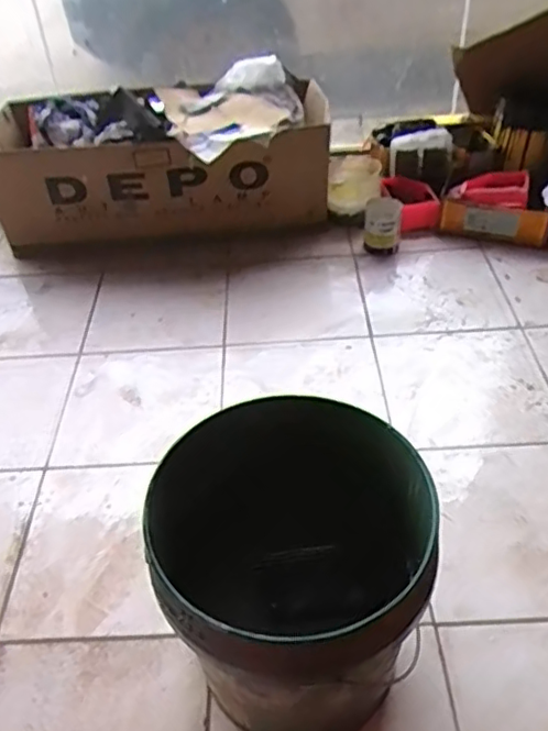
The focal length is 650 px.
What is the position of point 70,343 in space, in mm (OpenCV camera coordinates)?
(-438, -48, 1390)

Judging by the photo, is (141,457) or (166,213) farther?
(166,213)

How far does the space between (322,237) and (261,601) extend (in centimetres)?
108.2

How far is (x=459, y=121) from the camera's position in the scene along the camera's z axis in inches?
68.72

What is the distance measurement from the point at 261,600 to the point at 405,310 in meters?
0.84

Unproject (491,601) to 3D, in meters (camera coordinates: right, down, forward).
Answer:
(0.299, 0.325, 0.898)

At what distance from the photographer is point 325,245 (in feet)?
5.23

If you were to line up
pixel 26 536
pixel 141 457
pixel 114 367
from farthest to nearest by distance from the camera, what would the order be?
pixel 114 367
pixel 141 457
pixel 26 536

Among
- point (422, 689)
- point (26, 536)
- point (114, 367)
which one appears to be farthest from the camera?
point (114, 367)

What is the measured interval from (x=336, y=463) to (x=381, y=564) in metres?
0.12

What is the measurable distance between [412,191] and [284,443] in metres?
1.14

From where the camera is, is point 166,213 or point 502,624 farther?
point 166,213

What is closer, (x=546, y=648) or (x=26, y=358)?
(x=546, y=648)

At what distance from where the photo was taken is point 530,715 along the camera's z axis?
31.52 inches

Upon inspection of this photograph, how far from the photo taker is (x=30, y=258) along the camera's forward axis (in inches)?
64.71

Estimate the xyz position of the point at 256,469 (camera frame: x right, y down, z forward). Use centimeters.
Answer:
(-1.9, 11.5, 71.5)

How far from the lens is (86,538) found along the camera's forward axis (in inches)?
40.04

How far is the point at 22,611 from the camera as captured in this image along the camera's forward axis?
3.007ft

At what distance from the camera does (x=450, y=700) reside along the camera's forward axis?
0.81 metres

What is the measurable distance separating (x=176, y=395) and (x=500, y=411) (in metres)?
0.59

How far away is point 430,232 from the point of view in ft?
5.27

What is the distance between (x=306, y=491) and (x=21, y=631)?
0.49m

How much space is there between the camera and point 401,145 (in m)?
1.65
